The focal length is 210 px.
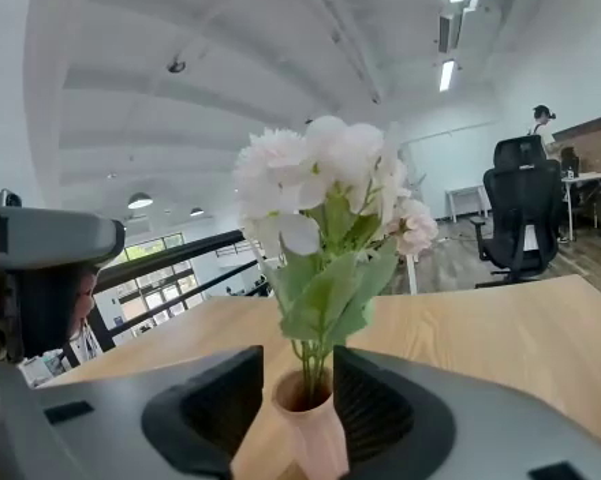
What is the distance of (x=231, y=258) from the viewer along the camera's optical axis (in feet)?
28.198

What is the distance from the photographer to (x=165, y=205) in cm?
625.4

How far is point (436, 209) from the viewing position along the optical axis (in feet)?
14.392

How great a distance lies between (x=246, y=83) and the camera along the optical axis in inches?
125.69

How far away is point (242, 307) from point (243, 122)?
16.697 ft

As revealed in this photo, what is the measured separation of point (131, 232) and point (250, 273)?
5.041 metres

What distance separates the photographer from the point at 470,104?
3.404 metres

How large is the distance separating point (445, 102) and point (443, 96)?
6.91 inches

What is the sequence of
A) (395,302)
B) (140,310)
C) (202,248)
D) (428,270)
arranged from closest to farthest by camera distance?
1. (395,302)
2. (202,248)
3. (428,270)
4. (140,310)

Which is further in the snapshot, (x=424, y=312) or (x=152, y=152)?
(x=152, y=152)

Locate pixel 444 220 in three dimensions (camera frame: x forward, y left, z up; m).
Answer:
(4.340, -3.438, 0.500)

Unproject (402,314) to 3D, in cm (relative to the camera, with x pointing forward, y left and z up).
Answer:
(36.1, -19.8, -14.3)

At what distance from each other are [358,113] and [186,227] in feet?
22.193

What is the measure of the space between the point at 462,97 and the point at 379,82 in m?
2.018

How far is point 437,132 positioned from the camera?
4008 millimetres

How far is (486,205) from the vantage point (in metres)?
3.623

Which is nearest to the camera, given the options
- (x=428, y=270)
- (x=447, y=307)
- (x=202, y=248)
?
(x=447, y=307)

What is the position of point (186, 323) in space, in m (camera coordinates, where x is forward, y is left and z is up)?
(0.609, 0.384, -0.280)

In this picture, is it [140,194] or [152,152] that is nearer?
[140,194]

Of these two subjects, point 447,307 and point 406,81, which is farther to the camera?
point 406,81

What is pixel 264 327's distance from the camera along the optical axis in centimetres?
47.4

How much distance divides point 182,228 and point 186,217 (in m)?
0.444

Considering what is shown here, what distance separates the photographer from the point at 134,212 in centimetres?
558.3
